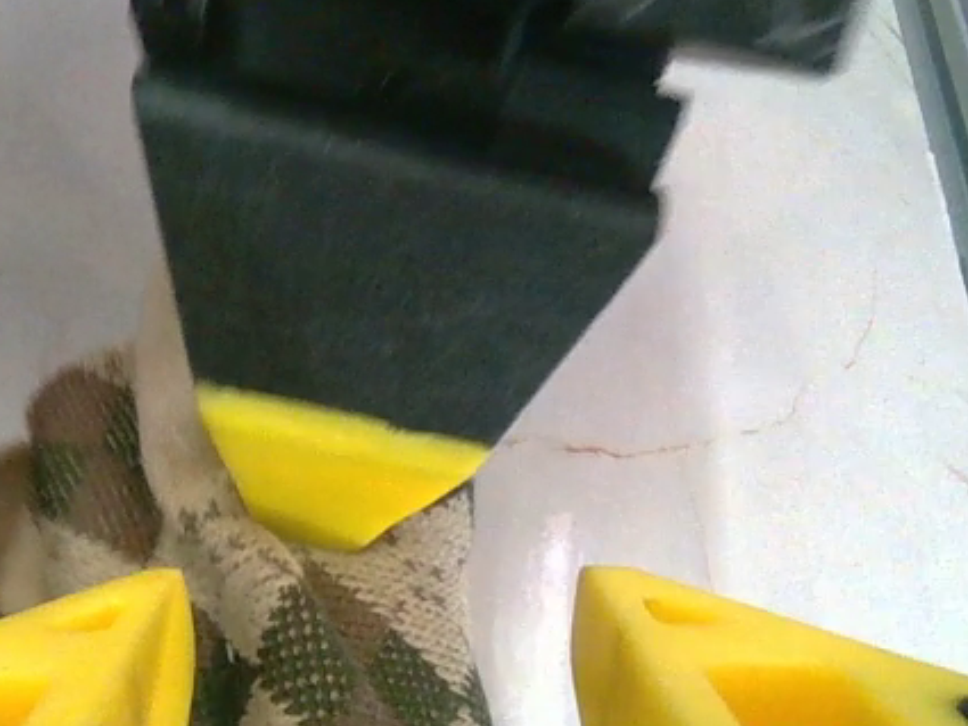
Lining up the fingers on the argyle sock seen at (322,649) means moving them 7 mm to the left and 14 mm down.
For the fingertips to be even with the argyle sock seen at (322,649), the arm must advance 8 mm.
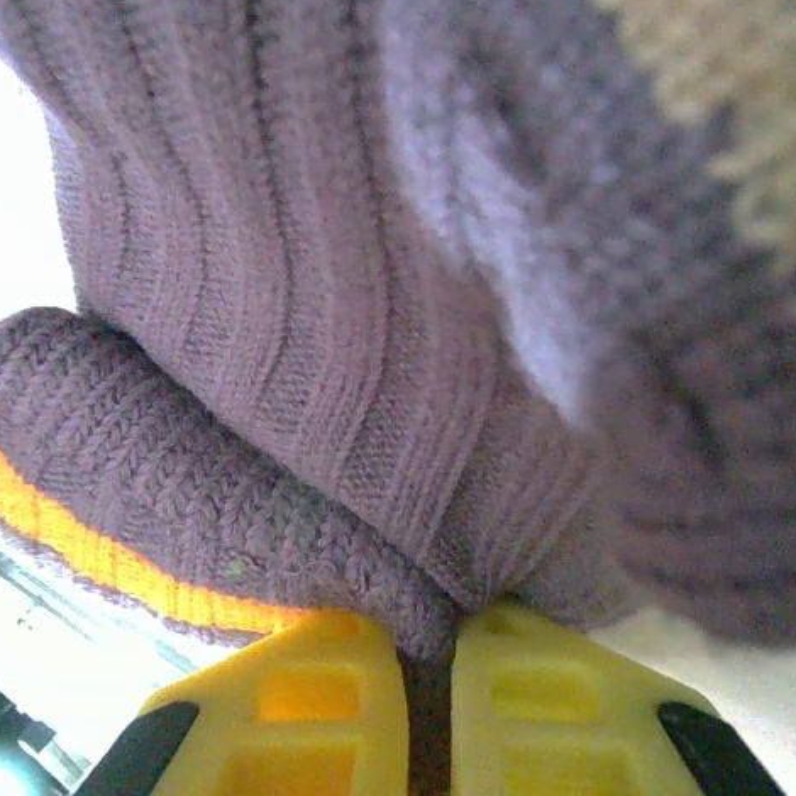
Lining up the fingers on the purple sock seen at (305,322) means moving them 12 mm to the left and 49 mm up.
